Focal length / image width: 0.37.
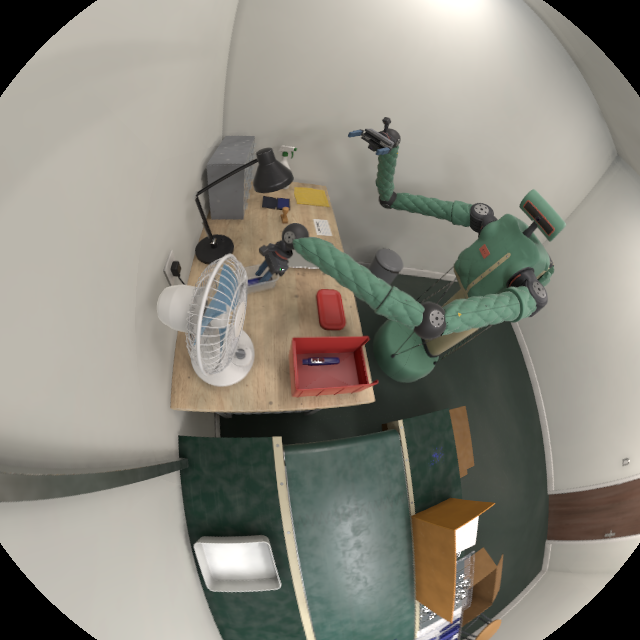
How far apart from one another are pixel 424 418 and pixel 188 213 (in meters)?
1.201

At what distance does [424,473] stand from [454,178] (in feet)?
5.951

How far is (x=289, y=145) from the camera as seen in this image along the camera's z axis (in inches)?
42.37

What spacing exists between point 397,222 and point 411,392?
1.343 metres

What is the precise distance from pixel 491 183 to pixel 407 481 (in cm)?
206.1

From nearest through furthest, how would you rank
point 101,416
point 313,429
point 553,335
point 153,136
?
point 101,416
point 153,136
point 313,429
point 553,335

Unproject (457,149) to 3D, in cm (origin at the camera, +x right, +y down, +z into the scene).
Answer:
(91.3, -113.2, 108.1)

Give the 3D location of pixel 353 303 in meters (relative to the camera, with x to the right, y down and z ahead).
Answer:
(0.131, -0.065, 0.914)

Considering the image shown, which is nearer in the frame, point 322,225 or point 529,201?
point 529,201

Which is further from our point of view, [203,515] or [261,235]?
[261,235]

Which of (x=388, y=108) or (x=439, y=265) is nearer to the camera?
(x=388, y=108)

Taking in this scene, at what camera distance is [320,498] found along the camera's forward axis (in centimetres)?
60.6

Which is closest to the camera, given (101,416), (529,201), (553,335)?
(101,416)

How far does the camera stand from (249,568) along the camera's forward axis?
1.379 ft

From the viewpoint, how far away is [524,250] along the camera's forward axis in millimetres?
679

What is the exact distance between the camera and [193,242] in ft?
2.726

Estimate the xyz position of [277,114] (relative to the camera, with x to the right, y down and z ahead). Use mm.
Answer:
(-224, -1085, 892)

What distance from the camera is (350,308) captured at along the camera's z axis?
0.898 m

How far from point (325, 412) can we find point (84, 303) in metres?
1.452

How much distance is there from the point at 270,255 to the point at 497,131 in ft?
5.672

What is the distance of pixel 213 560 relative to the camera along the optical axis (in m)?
0.406

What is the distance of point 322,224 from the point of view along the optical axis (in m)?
1.113

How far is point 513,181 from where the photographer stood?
1.228 metres
